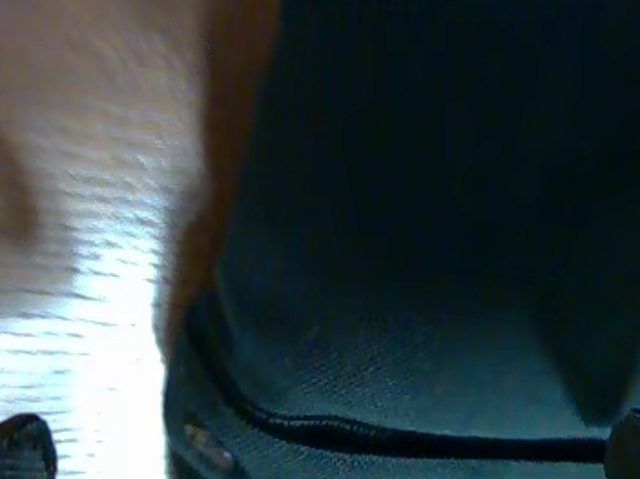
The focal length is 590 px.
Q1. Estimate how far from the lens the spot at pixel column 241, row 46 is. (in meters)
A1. Around 0.116 metres

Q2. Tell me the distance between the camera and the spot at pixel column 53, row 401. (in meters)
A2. Around 0.133 metres

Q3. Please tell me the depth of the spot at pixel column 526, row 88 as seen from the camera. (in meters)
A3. Around 0.121 metres

